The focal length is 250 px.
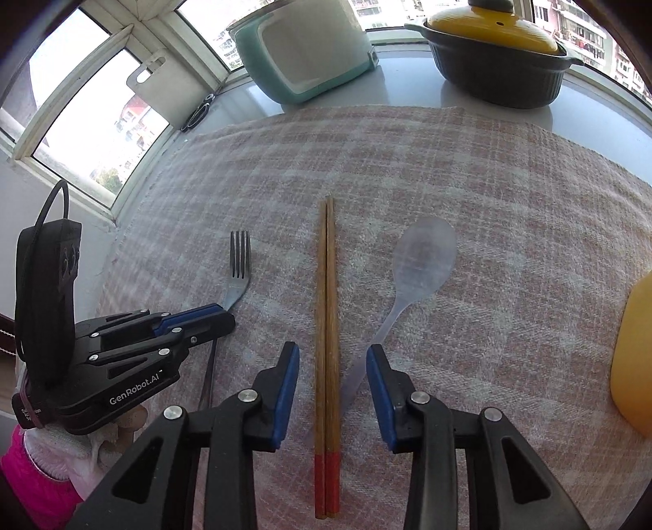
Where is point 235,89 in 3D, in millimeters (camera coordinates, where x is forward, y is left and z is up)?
(435, 224, 468)

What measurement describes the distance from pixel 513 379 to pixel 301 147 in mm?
260

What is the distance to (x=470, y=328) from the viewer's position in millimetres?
121

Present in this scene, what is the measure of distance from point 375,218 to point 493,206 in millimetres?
84

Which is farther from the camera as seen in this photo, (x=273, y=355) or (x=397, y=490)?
(x=273, y=355)

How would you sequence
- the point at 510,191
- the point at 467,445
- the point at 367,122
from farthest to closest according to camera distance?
the point at 367,122 → the point at 510,191 → the point at 467,445

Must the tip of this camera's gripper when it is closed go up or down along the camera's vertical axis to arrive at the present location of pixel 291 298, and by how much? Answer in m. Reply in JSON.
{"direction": "up", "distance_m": 0.027}

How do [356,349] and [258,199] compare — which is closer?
[356,349]

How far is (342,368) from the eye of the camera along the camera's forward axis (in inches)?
5.58

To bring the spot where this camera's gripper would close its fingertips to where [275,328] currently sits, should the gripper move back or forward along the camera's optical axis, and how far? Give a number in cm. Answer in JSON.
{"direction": "forward", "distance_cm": 3.9}

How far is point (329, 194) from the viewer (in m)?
0.19

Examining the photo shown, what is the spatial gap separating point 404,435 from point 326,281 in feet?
0.36

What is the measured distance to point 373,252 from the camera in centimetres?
15.9

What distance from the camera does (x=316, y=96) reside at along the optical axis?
262 millimetres

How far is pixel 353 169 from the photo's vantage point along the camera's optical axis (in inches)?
7.45

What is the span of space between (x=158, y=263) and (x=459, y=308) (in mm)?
324

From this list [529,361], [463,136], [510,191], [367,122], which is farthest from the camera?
[367,122]

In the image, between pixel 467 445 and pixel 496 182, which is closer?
pixel 467 445

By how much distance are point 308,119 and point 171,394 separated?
0.33m

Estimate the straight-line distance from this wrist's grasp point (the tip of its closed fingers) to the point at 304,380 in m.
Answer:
0.03

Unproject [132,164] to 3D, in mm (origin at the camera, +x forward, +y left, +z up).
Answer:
(441, 504, 306)

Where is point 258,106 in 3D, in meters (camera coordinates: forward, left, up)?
(0.322, 0.114, 0.290)

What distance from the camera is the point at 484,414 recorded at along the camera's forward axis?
0.07 meters

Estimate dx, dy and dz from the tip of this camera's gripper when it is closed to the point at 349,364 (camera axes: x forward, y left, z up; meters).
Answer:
(0.012, -0.011, -0.010)

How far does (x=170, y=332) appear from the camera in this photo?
0.14 m

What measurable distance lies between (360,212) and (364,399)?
124 millimetres

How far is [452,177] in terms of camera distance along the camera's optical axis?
153 mm
